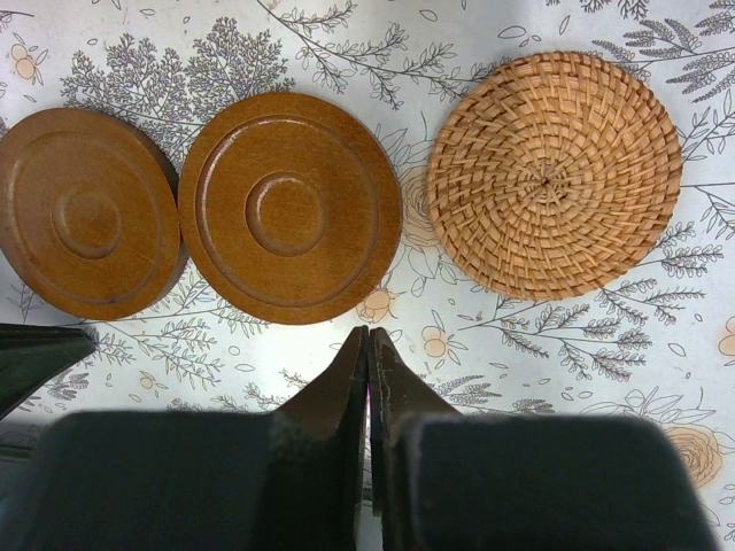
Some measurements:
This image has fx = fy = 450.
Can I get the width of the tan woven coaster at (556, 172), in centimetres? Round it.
11 cm
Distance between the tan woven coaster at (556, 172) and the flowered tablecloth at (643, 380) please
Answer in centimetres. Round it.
11 cm
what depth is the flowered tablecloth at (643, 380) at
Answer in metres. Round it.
0.22 m
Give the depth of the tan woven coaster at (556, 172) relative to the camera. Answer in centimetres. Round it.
19 cm
